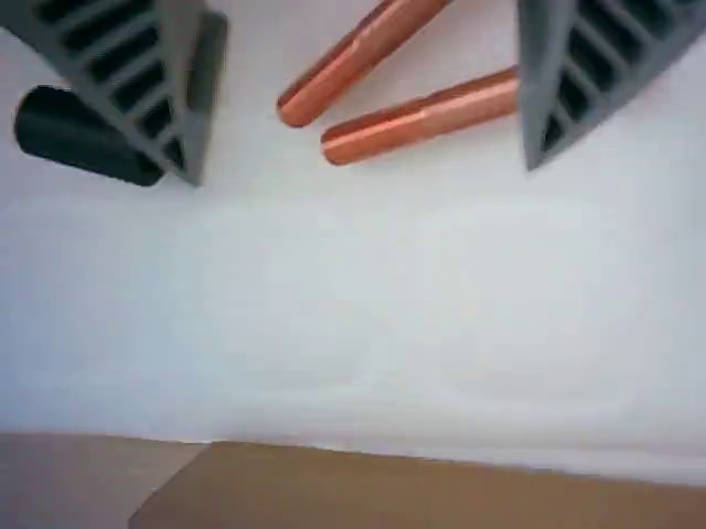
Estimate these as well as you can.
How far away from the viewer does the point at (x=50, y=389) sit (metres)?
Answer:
0.181 m
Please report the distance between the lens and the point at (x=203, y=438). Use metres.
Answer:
0.266 m
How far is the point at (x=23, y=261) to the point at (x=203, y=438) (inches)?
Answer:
5.2 in
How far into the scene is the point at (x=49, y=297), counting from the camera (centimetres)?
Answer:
18.1 cm
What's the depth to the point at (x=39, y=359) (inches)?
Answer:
7.1 in
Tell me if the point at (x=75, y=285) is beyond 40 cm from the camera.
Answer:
no
